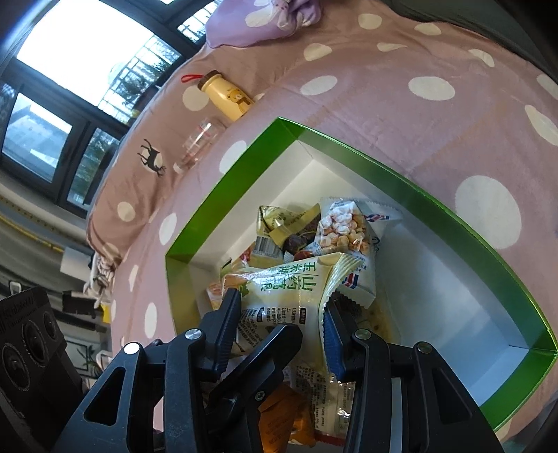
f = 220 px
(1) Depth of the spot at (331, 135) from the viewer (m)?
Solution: ~0.235 metres
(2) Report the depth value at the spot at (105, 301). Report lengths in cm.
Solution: ~63.5 centimetres
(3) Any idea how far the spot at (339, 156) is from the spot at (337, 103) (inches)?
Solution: ~6.6 inches
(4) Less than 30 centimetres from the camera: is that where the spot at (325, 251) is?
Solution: yes
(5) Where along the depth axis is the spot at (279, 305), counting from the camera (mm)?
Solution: ~107 millimetres
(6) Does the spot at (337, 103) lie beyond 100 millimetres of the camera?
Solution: yes
